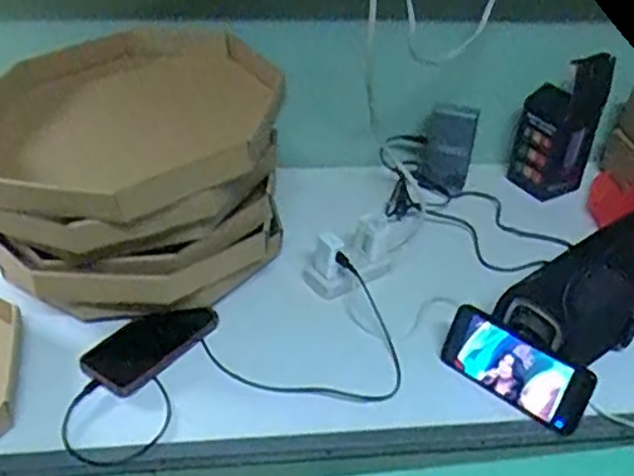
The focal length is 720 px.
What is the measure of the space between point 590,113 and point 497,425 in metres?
0.512

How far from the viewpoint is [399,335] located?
0.869 m

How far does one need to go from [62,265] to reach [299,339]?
0.283 m

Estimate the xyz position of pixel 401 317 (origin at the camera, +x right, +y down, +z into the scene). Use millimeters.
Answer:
(104, 98, 889)

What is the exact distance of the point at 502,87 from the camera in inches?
43.12

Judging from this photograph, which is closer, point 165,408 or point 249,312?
point 165,408

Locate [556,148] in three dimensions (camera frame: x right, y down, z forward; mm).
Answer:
(376, -140, 1129)

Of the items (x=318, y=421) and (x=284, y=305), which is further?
(x=284, y=305)

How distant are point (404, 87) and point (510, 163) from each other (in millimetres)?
244

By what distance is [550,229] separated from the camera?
1.073 m

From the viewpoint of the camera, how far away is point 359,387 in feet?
2.629

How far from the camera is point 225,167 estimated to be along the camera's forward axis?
2.558ft

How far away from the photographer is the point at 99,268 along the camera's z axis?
793 millimetres

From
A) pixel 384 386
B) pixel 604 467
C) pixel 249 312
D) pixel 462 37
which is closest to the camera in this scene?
pixel 604 467

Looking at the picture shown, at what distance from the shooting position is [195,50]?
4.025ft

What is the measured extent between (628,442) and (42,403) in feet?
2.028

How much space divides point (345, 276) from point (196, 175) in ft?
0.823

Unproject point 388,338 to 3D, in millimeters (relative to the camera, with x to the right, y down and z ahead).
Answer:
(86, 121, 865)

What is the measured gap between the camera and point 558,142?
1.122 metres

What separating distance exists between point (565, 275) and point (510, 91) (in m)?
0.427

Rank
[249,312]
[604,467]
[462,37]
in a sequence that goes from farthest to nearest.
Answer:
[462,37] > [249,312] > [604,467]

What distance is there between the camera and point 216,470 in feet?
2.470

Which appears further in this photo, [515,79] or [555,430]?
[515,79]
